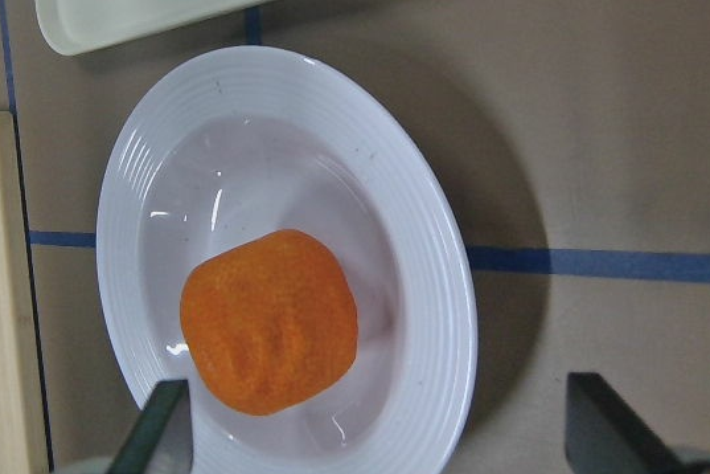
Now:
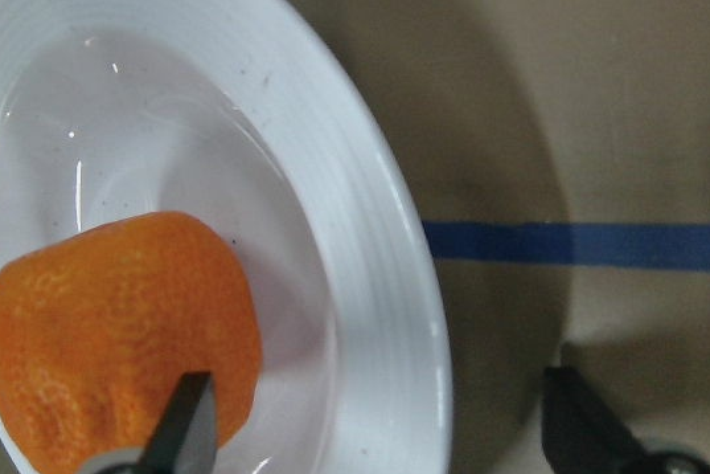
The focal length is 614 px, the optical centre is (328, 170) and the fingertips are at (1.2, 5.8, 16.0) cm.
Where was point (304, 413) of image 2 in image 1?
[379, 369]
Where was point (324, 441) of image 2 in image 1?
[396, 378]
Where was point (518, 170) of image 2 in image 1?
[518, 216]
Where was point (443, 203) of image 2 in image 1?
[472, 234]
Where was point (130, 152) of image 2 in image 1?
[253, 192]
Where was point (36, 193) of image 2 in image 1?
[178, 217]
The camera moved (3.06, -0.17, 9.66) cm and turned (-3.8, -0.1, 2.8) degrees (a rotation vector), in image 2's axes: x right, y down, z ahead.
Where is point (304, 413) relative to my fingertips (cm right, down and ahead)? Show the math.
Match in image 1: (379, 369)
Lens distortion: small
Corrected for the turn = (379, 369) rotated by (3.8, 0.1, -2.8) degrees = (388, 322)
Parallax in y = 322 - 413 = -91 px
Pixels from centre = 322 - 170 = 152 px
Depth = (focal length * move down - pixels from centre * move ahead) / parallax = (614 * (-0.17) - 152 * 9.66) / (-91) = (-104.38 - 1468.32) / (-91) = -1572.7 / (-91) = 17.3 cm
Right of the camera = (x - centre x) * depth / focal length = (304 - 328) * 17.3 / 614 = -0.7 cm
Down from the camera = (y - centre y) * depth / focal length = (413 - 170) * 17.3 / 614 = 6.8 cm
Offset = (right, down, depth) - fingertips = (-0.7, 6.8, 17.3) - (1.2, 5.8, 16.0) = (-1.9, 1.0, 1.3) cm
If I closed now, would that point be between the fingertips? maybe
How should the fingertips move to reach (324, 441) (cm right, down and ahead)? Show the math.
Match in image 1: (396, 378)
Lens distortion: small
Corrected for the turn = (396, 378) rotated by (3.8, 0.1, -2.8) degrees = (405, 330)
Parallax in y = 330 - 441 = -111 px
Pixels from centre = 330 - 170 = 160 px
Depth = (focal length * move down - pixels from centre * move ahead) / parallax = (614 * (-0.17) - 160 * 9.66) / (-111) = (-104.38 - 1545.6) / (-111) = -1649.98 / (-111) = 14.9 cm
Right of the camera = (x - centre x) * depth / focal length = (324 - 328) * 14.9 / 614 = -0.1 cm
Down from the camera = (y - centre y) * depth / focal length = (441 - 170) * 14.9 / 614 = 6.6 cm
Offset = (right, down, depth) - fingertips = (-0.1, 6.6, 14.9) - (1.2, 5.8, 16.0) = (-1.3, 0.8, -1.1) cm
If I closed now, would that point be between the fingertips? yes
